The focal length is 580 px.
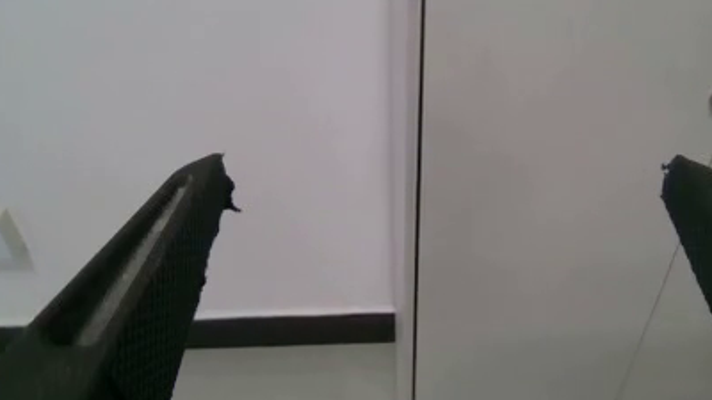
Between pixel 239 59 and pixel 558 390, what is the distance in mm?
448

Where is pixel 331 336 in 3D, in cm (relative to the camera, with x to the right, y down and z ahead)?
(-3.3, 18.8, 80.0)

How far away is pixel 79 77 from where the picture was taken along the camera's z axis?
58.7 centimetres

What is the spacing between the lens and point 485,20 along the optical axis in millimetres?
314

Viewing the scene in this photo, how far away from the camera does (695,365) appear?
0.535 m

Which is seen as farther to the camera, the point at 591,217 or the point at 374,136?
the point at 374,136

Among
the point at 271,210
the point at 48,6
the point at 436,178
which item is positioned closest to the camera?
the point at 436,178

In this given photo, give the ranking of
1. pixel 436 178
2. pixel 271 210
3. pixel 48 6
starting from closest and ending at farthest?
pixel 436 178 → pixel 48 6 → pixel 271 210

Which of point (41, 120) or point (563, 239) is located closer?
point (563, 239)

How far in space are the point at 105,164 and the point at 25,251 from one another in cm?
17.1

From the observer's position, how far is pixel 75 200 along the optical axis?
2.203 ft

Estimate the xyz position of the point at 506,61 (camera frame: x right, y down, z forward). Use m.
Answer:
(0.087, -0.081, 0.330)

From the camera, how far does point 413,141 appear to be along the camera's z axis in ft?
1.180

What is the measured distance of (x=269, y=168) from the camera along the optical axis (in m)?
0.647

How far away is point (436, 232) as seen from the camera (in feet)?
1.341

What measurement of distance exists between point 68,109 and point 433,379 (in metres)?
0.449

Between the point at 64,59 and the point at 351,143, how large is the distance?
0.289 metres

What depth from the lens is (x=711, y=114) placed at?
36.0 cm

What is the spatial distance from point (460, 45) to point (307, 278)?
1.575ft

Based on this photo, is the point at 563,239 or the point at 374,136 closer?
the point at 563,239

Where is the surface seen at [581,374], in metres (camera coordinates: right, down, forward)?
(0.213, 0.166, 0.535)

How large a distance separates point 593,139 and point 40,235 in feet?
2.047

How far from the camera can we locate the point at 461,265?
43.2 centimetres
